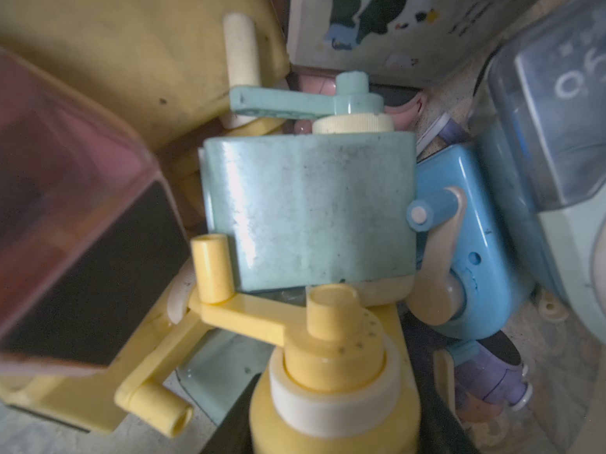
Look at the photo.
**Question:** What's the camera depth reading for the pale green sharpener @ (310, 206)?
**Answer:** 88 mm

**Question:** What's the depth of the spot at (48, 271) in this frame?
**Answer:** 62 mm

**Question:** How far does the spot at (517, 120) lie from the point of view of this shot?
**Answer:** 71 mm

**Question:** Tell me: the spot at (451, 322) or the spot at (264, 94), which is nearer the camera?
**Answer:** The spot at (264, 94)

**Question:** What depth does the camera see the spot at (442, 412) at?
**Answer:** 66 mm

**Question:** Checking: how far is the spot at (517, 120) from the pale green sharpener @ (310, 206)?
**Answer:** 63 mm

